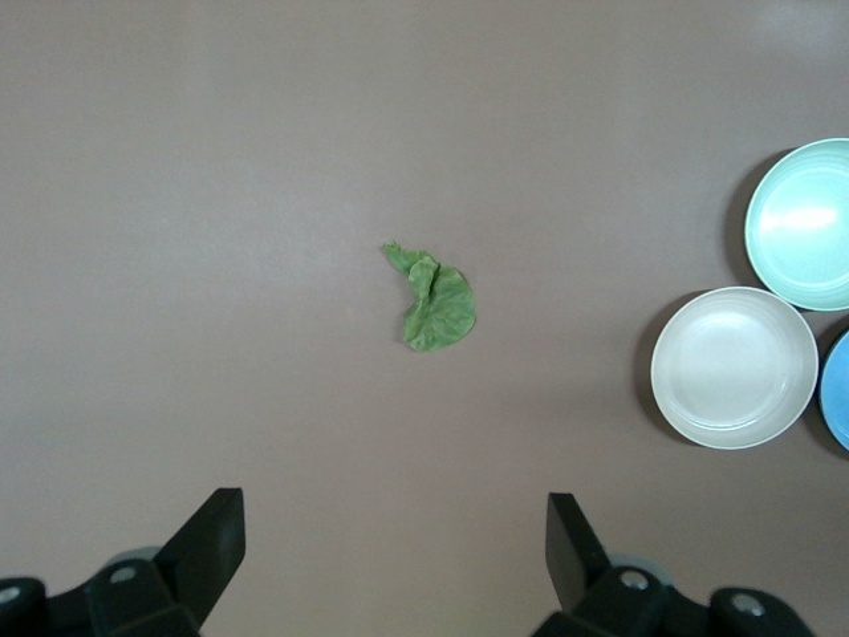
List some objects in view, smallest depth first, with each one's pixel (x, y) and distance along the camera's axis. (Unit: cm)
- mint green plate: [796, 236], 60.7 cm
- white plate: [736, 366], 62.5 cm
- green lettuce leaf: [442, 312], 63.5 cm

